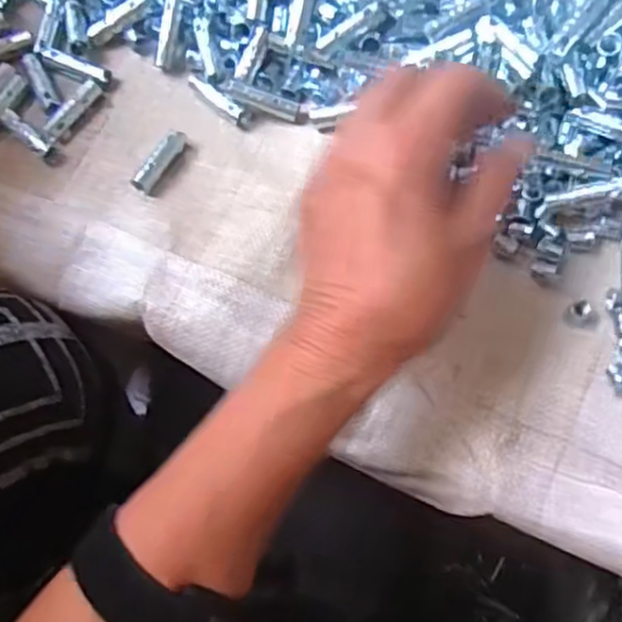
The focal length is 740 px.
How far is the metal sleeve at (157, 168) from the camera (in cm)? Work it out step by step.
Endpoints: (184, 133), (139, 192)
Real span ≈ 4.0 cm
Span in pixels = √((184 - 139)² + (192 - 133)²) = 74 px
Distance = focal length × real span / span in pixels = 740 × 4.0 / 74 = 40.0 cm
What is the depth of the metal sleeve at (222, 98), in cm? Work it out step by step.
Endpoints: (187, 76), (250, 125)
Real span ≈ 4.4 cm
Span in pixels = √((250 - 187)² + (125 - 76)²) = 80 px
Distance = focal length × real span / span in pixels = 740 × 4.4 / 80 = 40.7 cm
